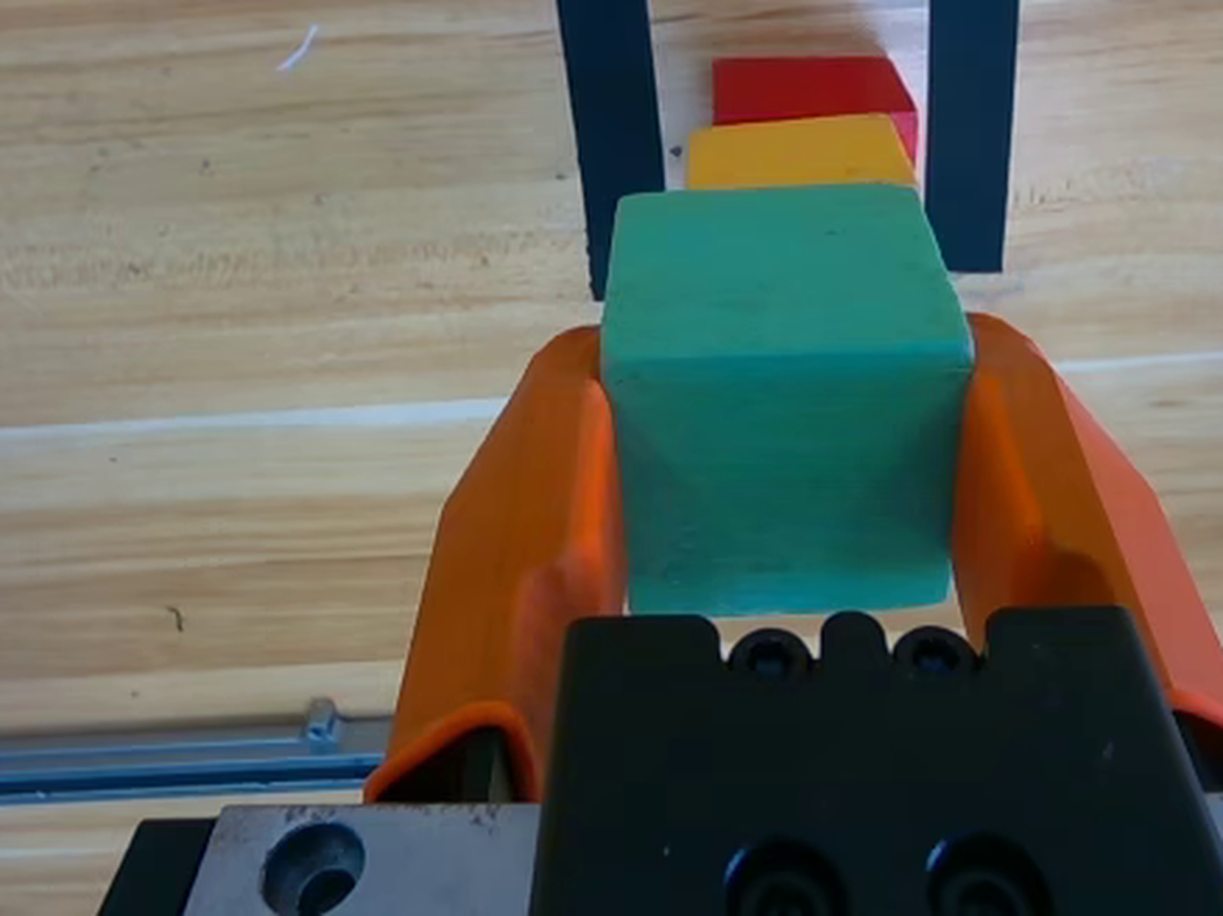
Input: Could you tell me whether the teal-green cube would fit into a gap 1 inch wide? Format: JSON
Output: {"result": false}
Input: Estimate the camera's range to the teal-green cube. Use inches. No need to be exact. Format: JSON
Output: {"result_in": 5}
